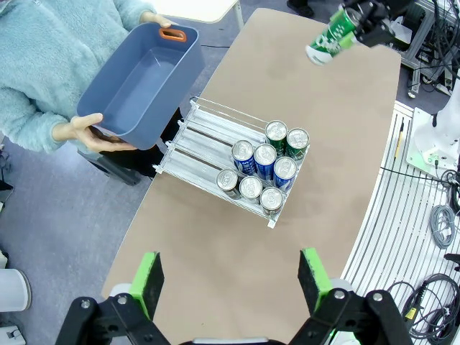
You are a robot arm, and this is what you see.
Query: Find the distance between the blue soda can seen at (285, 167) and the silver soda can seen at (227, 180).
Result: Roughly 13.4 cm
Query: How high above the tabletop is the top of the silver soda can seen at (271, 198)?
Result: Roughly 12.5 cm
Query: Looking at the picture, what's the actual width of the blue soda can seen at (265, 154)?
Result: Roughly 4.0 cm
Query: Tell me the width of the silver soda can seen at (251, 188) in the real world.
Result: Roughly 4.8 cm
